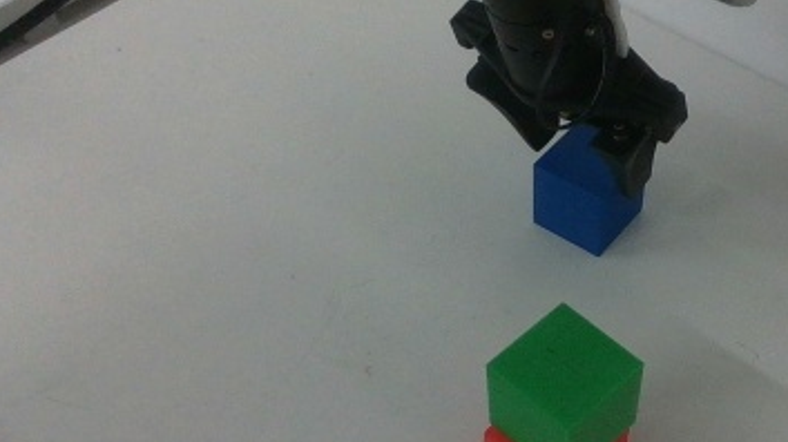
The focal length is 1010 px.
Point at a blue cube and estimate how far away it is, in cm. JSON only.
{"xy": [583, 210], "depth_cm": 58.0}
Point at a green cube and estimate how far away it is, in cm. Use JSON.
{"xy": [563, 378], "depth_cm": 43.1}
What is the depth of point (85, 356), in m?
0.553
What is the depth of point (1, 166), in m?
0.634
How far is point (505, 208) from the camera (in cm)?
62.5
